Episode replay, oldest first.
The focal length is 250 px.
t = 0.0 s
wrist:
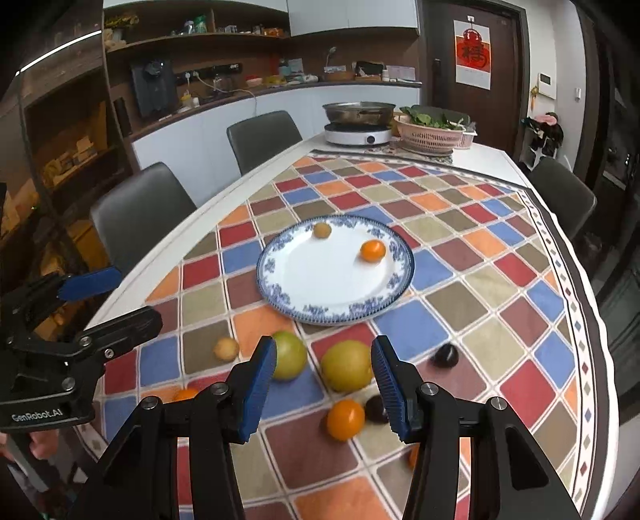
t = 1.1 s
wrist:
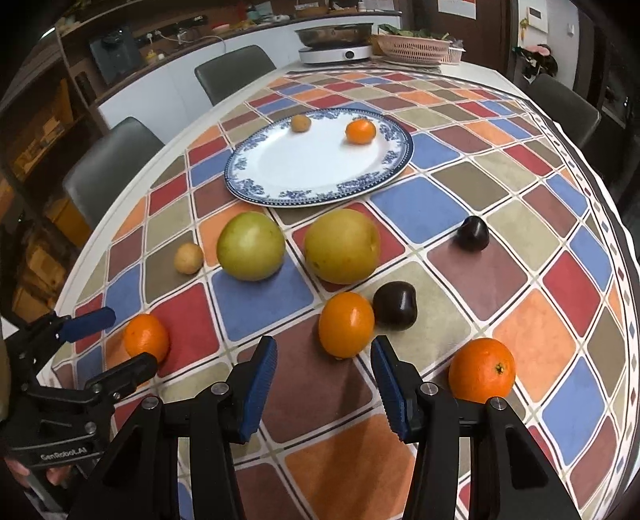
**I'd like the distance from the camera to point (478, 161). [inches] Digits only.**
8.8

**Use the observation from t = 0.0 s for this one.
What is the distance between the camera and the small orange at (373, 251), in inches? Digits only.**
12.8

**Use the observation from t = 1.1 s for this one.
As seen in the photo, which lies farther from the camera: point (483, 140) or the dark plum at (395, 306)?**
point (483, 140)

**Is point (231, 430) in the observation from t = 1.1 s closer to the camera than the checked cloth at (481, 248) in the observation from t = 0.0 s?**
yep

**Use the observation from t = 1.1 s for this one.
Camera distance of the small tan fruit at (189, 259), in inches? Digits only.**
7.2

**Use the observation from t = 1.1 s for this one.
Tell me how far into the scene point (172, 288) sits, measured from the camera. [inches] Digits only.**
7.6

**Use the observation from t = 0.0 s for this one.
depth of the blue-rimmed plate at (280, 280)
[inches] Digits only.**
12.8

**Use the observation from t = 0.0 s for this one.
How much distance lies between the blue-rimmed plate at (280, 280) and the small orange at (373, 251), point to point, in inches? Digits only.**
5.1

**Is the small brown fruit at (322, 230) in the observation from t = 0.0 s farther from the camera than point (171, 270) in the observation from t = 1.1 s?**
yep

